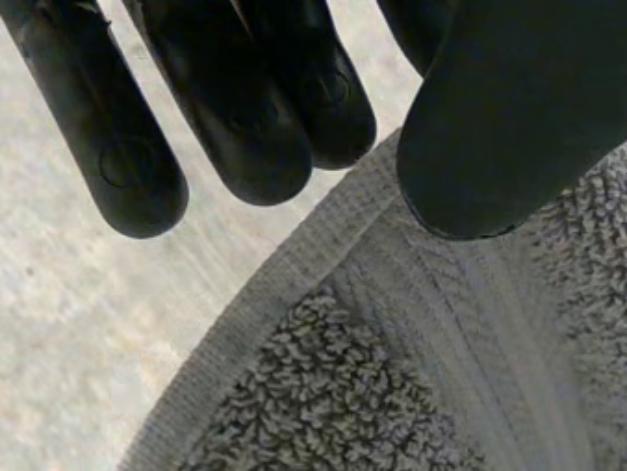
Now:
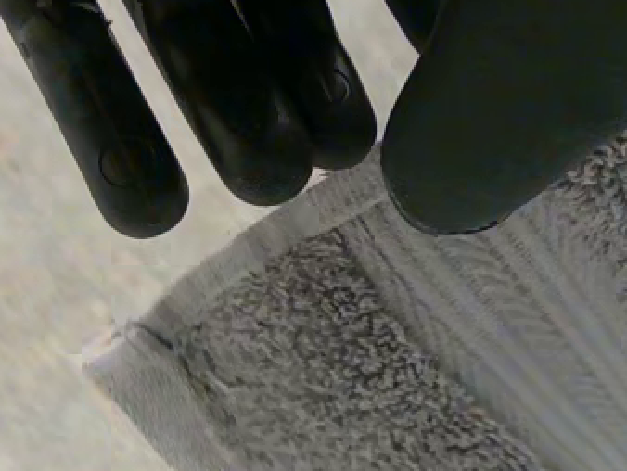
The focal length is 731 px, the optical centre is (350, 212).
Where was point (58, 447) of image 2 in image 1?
out of view
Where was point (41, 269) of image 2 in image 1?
out of view
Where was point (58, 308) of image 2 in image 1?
out of view
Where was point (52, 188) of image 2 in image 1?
out of view
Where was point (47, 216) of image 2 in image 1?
out of view
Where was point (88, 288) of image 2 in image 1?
out of view
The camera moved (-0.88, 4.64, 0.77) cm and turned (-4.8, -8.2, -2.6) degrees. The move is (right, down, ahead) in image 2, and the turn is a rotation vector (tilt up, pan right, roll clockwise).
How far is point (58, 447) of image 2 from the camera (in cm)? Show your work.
In image 1: out of view, so can't triangulate
Estimated depth ~ 66.3 cm
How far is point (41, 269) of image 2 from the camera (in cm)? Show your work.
In image 1: out of view, so can't triangulate
Estimated depth ~ 65.6 cm
